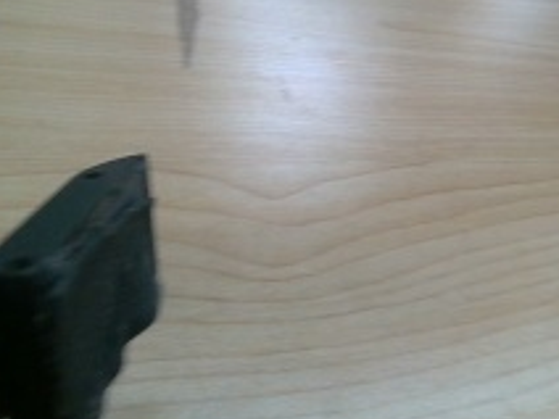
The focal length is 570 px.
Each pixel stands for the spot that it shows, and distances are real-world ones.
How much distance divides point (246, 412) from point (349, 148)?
0.096 metres

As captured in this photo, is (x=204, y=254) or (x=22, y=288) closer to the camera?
(x=22, y=288)

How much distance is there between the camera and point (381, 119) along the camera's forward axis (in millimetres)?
204

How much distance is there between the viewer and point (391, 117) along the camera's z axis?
0.679ft

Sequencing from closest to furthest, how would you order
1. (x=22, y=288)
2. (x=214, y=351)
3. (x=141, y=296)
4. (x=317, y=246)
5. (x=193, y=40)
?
(x=22, y=288) → (x=141, y=296) → (x=214, y=351) → (x=317, y=246) → (x=193, y=40)

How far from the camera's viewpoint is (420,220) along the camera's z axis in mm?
173

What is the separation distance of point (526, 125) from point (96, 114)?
160 mm

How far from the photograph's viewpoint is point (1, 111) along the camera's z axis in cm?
17.3

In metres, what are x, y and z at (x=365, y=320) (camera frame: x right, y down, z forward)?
(0.022, 0.028, 0.145)

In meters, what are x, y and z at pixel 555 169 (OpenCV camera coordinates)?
(0.101, -0.014, 0.202)

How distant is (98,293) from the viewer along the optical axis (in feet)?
0.246

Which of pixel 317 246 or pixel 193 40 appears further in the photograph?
pixel 193 40

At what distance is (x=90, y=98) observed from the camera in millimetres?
184

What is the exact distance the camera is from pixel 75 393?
0.070 meters

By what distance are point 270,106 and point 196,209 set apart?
5.5 centimetres

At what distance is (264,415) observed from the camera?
12.5 cm

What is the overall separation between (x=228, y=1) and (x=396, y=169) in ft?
0.370

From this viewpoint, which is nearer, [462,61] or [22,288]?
[22,288]

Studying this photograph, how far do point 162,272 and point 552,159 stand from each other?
0.490ft

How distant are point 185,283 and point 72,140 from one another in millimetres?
59

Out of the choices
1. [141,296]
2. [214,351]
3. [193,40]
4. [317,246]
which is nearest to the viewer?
[141,296]

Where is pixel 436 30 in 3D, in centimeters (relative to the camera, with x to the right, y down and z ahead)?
(7.4, -8.4, 26.0)

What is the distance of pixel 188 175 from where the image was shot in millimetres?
169
